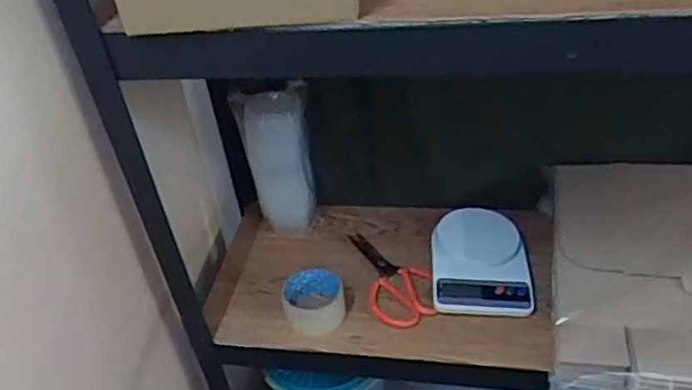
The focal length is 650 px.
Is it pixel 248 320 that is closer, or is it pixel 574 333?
pixel 574 333

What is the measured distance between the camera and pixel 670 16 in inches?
19.42

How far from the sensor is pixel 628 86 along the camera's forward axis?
541mm

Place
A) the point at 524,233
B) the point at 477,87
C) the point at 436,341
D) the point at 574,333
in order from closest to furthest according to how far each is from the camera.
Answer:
the point at 477,87 → the point at 574,333 → the point at 436,341 → the point at 524,233

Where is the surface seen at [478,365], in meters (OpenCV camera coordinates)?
(0.164, 0.210, 0.802)

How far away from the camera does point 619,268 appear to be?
0.771 meters

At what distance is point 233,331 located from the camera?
88.2 cm

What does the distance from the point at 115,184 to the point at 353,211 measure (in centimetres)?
42.6

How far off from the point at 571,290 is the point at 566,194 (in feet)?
0.553

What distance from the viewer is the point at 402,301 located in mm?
889

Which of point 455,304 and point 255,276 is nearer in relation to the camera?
point 455,304

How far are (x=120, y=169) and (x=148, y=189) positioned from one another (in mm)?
37

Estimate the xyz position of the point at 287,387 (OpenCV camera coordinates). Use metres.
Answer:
(-0.091, 0.297, 0.989)

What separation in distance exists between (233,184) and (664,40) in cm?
70.1

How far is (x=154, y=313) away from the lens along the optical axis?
0.831m

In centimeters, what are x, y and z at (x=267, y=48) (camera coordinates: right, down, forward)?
(-6.9, -12.8, 56.6)

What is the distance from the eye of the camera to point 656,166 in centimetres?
87.7

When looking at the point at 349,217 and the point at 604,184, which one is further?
the point at 349,217

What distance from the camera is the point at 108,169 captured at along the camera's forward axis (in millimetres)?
706

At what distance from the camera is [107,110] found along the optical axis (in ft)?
2.139

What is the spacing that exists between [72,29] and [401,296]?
53.5cm

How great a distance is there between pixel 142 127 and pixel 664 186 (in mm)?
714

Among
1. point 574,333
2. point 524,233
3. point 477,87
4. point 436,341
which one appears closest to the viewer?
point 477,87
